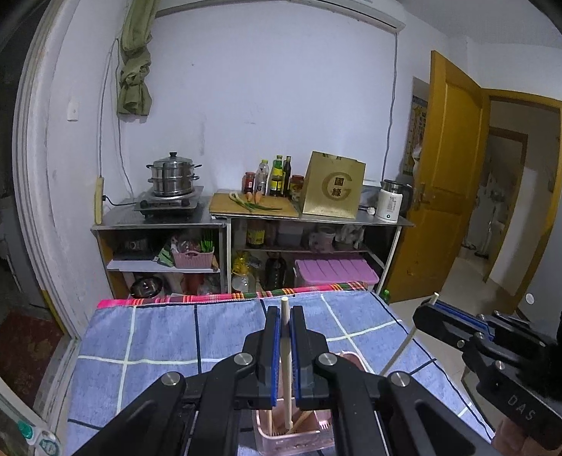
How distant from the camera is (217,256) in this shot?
47.61 inches

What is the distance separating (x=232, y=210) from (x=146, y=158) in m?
0.785

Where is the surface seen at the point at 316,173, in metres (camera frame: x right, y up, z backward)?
(0.171, 0.271, -1.124)

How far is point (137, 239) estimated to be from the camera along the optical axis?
44.55 inches

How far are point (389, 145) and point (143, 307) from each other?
70.55 inches

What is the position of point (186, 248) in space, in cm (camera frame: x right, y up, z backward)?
(-48.7, -9.7, -113.4)

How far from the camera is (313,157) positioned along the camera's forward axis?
1109mm

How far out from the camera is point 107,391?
25.4 cm

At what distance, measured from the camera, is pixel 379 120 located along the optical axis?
4.863 ft

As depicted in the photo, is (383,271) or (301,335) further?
(383,271)

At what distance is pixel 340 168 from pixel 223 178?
75.9 cm

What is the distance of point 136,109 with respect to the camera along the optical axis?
1.107 meters

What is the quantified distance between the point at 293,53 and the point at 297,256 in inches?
55.51

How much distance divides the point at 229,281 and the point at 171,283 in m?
0.464

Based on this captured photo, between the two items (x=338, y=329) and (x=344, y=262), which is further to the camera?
(x=344, y=262)

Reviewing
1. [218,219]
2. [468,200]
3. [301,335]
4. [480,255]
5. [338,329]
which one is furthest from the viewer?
[480,255]

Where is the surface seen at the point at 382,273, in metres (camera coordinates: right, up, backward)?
(0.686, -0.299, -1.454)

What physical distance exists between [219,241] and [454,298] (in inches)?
87.17

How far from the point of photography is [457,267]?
2420mm

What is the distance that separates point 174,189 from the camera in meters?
1.126

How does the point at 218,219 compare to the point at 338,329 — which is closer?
the point at 338,329

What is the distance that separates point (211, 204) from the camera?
115.8cm

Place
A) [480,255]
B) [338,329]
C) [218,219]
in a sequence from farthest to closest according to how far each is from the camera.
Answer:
[480,255]
[218,219]
[338,329]
